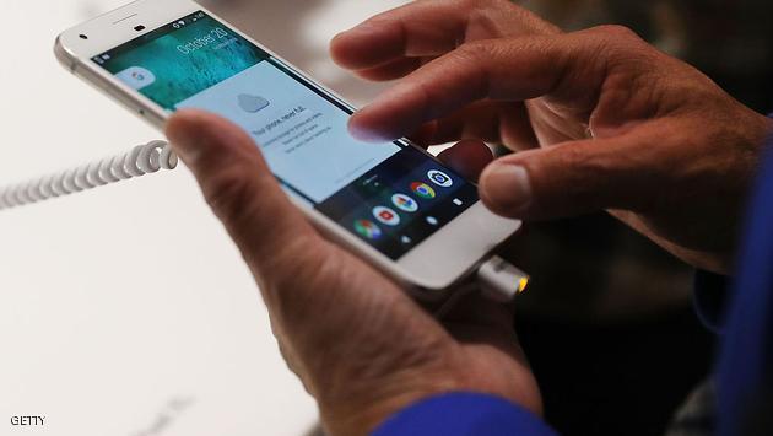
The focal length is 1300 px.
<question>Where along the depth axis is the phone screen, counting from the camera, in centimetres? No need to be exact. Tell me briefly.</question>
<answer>Somewhere near 38 centimetres.</answer>
